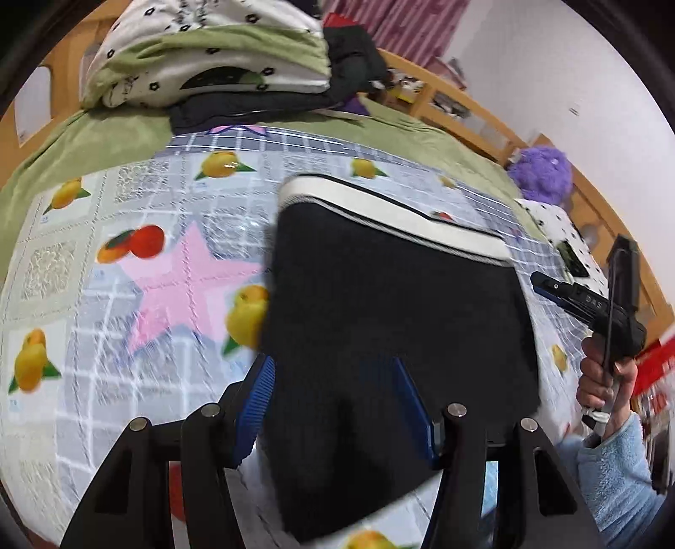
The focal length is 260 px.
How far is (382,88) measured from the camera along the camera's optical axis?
140.4cm

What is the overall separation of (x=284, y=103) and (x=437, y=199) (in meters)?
0.39

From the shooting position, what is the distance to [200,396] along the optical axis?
16.4 centimetres

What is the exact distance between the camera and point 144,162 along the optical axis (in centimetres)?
26.7

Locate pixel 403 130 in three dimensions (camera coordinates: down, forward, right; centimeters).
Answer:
(-55.7, 74.0, 23.8)

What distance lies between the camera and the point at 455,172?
2.255ft

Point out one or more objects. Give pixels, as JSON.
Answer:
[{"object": "folded black pants", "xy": [392, 304]}]

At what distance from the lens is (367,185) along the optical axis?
402 mm

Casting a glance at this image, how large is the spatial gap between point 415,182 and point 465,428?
0.51 m

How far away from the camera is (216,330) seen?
19.9cm

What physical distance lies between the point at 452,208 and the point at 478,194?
0.27m

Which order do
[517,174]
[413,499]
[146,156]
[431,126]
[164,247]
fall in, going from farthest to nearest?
[517,174] → [431,126] → [146,156] → [164,247] → [413,499]

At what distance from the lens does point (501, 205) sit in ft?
2.29

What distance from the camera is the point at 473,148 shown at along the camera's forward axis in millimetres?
1063

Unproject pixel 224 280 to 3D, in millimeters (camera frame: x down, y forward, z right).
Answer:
(-13, 230, -102)

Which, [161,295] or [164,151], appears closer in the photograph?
[161,295]

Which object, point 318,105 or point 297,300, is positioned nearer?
point 297,300

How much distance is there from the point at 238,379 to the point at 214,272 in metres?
0.11
